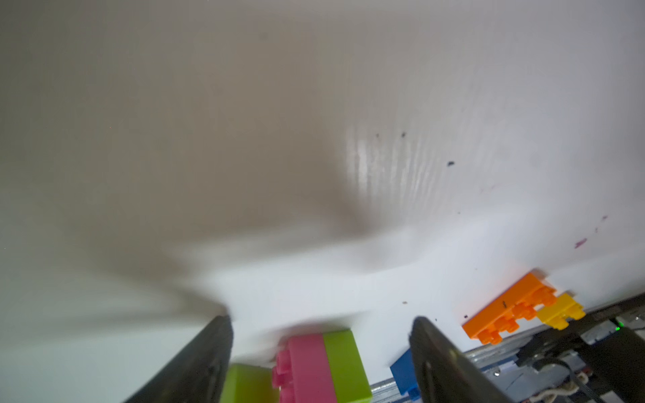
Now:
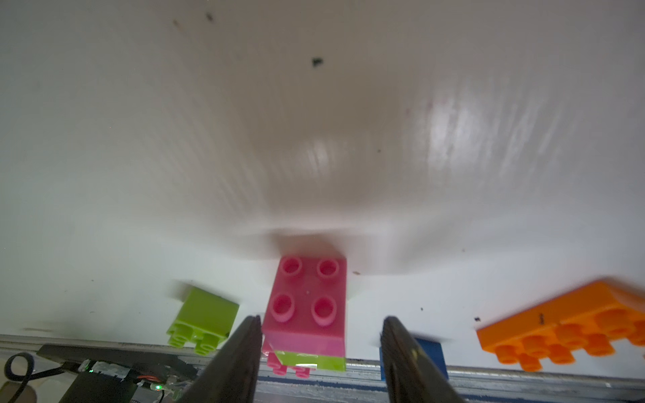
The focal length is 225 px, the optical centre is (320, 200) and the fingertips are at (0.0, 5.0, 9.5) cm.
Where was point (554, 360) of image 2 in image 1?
[509, 330]
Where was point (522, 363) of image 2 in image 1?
[494, 339]
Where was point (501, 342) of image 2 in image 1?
[482, 328]
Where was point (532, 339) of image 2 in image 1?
[500, 320]
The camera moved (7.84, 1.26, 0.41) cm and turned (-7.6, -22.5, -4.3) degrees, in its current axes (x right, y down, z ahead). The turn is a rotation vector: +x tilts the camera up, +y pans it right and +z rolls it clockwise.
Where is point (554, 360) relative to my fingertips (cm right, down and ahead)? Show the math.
In image 1: (509, 330)
Lens distortion: small
Corrected for the turn = (509, 330) rotated by (7.6, 22.5, 4.3) degrees = (694, 378)
Disparity in x = 694 − 554 = 140 px
Pixels from centre = 694 − 320 = 374 px
Depth = (focal length × move right − pixels from centre × move ahead) ÷ disparity = (225 × 7.84 − 374 × 0.41) ÷ 140 = (1764 − 153.34) ÷ 140 = 1610.66 ÷ 140 = 11.5 cm
Right of the camera ≈ 12.0 cm
Down from the camera ≈ 7.7 cm
Offset = (right, down, depth) − fingertips = (12.0, 7.7, 11.5) − (0.0, 5.0, 9.5) = (12.0, 2.7, 2.0) cm
Would the fingertips close on that exact spot? no
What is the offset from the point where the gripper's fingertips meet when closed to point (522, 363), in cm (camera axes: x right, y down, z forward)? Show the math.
In image 1: (494, 339)
Lens distortion: small
Corrected for the turn = (494, 339) rotated by (7.6, 22.5, 4.3) degrees = (658, 381)
Disparity in x = 658 − 522 = 136 px
Pixels from centre = 658 − 320 = 338 px
Depth = (focal length × move right − pixels from centre × move ahead) ÷ disparity = (225 × 7.84 − 338 × 0.41) ÷ 136 = (1764 − 138.58) ÷ 136 = 1625.42 ÷ 136 = 12.0 cm
Right of the camera ≈ 10.9 cm
Down from the camera ≈ 8.2 cm
Offset = (right, down, depth) − fingertips = (10.9, 8.2, 12.0) − (0.0, 5.0, 9.5) = (10.9, 3.2, 2.5) cm
Would the fingertips close on that exact spot? no
